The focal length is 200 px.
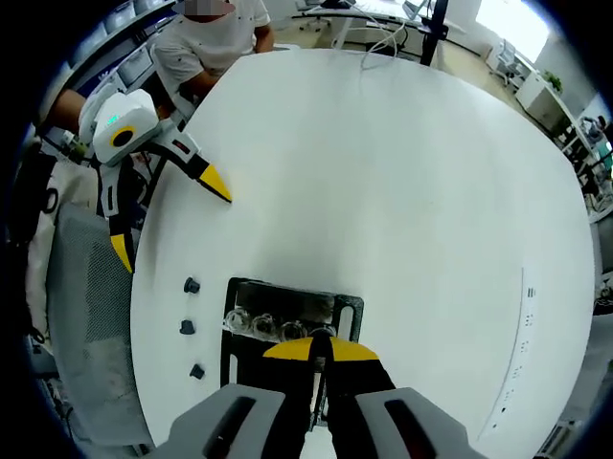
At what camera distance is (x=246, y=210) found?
0.728 feet

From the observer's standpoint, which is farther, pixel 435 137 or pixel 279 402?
pixel 435 137

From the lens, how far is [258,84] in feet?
0.930

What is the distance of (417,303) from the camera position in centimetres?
18.8

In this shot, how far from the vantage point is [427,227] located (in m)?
0.206

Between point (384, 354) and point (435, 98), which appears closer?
point (384, 354)

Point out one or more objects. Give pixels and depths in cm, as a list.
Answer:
- vials (257, 324): 14.3 cm

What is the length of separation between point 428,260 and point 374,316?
0.278 feet

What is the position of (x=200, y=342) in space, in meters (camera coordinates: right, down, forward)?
(-0.137, 0.118, 0.190)

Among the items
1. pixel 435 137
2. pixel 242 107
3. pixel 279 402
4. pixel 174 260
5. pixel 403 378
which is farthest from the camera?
pixel 242 107

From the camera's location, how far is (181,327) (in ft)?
0.598

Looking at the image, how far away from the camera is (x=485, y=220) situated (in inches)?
7.99

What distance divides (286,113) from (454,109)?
307mm

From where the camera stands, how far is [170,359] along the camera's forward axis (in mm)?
184

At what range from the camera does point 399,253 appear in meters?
0.201

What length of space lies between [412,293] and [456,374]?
0.130 metres

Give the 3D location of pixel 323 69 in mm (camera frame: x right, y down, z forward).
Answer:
(13, -336, 285)

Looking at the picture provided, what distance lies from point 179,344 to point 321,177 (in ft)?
0.899
